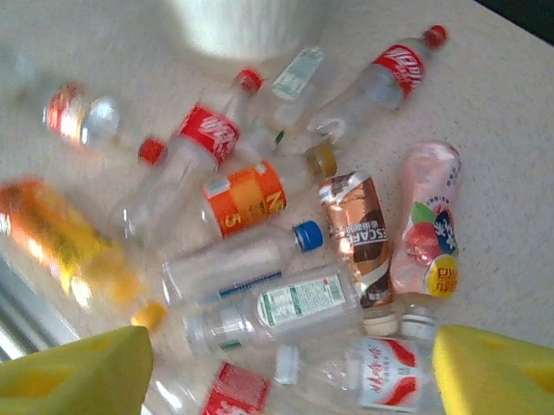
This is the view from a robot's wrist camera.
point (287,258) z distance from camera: 0.375 meters.
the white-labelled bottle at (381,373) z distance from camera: 0.315 meters.
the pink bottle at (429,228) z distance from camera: 0.362 meters.
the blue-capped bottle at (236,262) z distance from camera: 0.359 meters.
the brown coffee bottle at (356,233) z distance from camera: 0.367 meters.
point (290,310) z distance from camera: 0.333 meters.
